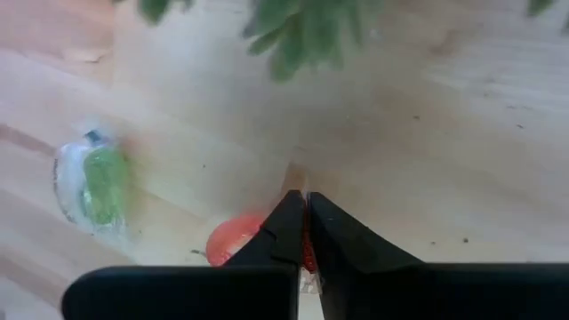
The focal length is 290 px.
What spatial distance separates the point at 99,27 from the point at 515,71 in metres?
0.164

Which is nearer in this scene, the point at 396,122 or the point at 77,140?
the point at 396,122

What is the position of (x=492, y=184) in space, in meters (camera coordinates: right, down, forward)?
(0.070, 0.009, 0.095)

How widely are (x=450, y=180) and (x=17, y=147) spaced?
232mm

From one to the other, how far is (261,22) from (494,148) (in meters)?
0.090

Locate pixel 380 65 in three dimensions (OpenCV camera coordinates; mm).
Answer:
(33, -31, 97)

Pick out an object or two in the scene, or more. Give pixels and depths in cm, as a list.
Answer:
- small red candy (233, 242): 13.4 cm

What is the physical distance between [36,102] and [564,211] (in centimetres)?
24.0

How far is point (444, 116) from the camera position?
9.4cm

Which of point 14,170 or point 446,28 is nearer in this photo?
point 446,28

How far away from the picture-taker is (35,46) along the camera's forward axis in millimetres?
147

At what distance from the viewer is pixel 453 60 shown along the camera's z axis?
89 millimetres

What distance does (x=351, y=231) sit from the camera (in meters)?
0.073

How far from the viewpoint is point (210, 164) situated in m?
0.130

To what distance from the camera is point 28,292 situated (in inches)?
8.46

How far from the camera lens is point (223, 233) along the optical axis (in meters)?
0.137

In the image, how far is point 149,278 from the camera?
0.109 feet

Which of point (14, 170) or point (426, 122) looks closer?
point (426, 122)
